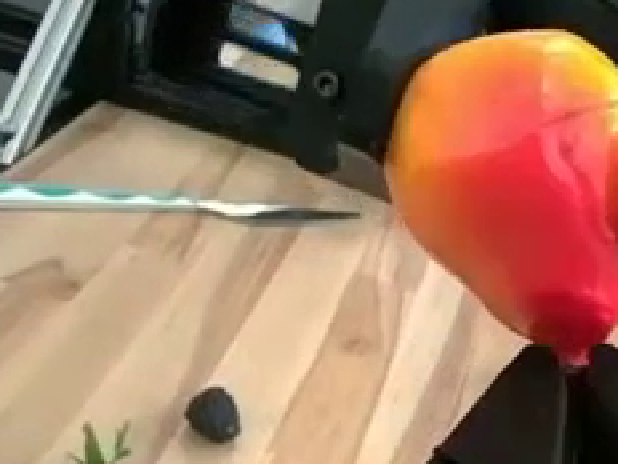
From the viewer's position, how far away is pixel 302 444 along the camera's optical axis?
1.456 feet

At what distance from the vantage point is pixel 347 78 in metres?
0.157

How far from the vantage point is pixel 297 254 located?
57.5cm

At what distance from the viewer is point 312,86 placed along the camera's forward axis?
159 mm

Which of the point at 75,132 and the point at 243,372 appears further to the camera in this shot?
the point at 75,132

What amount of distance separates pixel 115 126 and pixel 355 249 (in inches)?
8.14

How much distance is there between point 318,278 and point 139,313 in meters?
0.109

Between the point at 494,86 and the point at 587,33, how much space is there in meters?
0.079

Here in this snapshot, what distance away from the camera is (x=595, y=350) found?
0.096 meters

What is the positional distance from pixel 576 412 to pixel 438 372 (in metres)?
0.417

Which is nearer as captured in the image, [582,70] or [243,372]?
[582,70]

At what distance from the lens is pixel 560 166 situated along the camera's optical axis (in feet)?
0.277

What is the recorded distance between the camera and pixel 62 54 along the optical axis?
2.098 ft

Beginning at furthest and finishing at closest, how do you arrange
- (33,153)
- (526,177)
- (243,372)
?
(33,153) > (243,372) > (526,177)

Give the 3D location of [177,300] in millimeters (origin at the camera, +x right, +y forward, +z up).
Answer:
(-71, 523, -39)

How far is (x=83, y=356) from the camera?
47.8 centimetres

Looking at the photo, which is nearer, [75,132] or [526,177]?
[526,177]

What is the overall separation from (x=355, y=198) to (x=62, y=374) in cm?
25.2

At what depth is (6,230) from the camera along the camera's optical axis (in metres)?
0.556

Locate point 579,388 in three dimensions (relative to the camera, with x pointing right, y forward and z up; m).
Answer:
(0.029, 0.090, -0.017)

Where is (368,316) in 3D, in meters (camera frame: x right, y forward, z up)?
(0.038, 0.532, -0.051)

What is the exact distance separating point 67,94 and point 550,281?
644 millimetres

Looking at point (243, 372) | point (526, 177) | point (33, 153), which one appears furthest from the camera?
point (33, 153)
